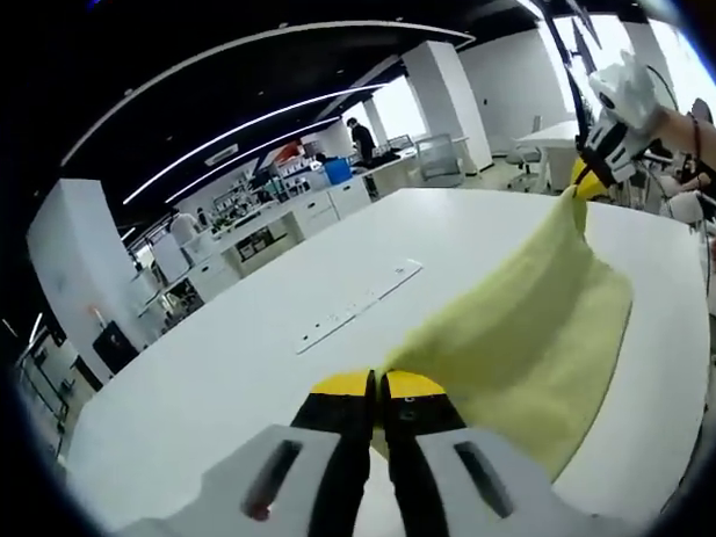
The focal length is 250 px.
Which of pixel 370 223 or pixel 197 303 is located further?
pixel 197 303

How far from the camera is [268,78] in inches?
114.08

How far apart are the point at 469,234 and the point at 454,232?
0.152ft

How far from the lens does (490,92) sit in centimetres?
347.8

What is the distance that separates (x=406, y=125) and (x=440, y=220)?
5.617 meters

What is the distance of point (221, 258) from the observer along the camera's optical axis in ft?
6.407

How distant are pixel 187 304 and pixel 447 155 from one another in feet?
11.066

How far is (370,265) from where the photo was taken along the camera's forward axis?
1.895 feet

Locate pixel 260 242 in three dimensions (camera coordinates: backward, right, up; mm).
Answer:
(-4622, -1956, 505)

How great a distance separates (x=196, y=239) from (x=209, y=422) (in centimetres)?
201.1

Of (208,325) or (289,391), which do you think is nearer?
(289,391)

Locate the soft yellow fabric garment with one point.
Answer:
(526, 342)

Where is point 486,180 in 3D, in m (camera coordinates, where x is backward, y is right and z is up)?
(-3.330, 2.030, 1.411)

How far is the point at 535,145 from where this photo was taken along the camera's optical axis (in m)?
1.473

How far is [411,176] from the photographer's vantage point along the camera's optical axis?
110.07 inches

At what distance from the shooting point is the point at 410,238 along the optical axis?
24.39 inches

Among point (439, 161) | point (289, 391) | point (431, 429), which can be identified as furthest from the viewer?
point (439, 161)

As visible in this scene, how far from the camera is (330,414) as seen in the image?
2.99 inches
